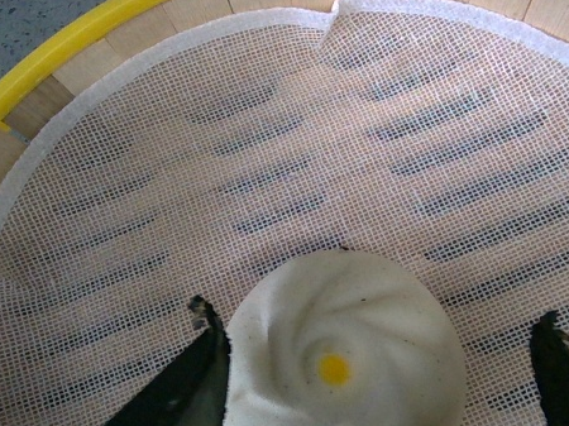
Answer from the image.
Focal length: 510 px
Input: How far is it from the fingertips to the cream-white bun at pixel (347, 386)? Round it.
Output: 0.01 m
